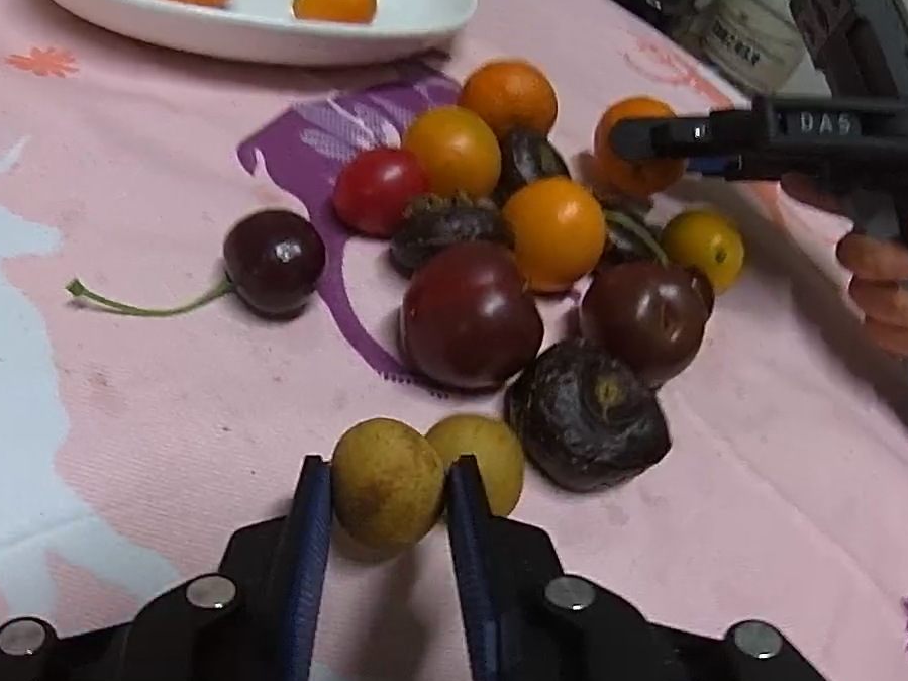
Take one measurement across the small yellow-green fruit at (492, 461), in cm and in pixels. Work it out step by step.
True size ≈ 2.5 cm
Endpoints: (447, 417), (521, 490)
Size in the image = sqrt((521 - 447)^2 + (490 - 417)^2) = 104 px
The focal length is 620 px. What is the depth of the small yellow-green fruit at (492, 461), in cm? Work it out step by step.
Depth = focal length * true size / size in the image = 620 * 2.5 / 104 = 14.9 cm
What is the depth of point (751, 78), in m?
1.190
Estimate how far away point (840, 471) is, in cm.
20.0
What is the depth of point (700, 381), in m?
0.210
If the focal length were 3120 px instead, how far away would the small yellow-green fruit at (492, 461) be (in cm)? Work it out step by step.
Depth = focal length * true size / size in the image = 3120 * 2.5 / 104 = 75.0 cm
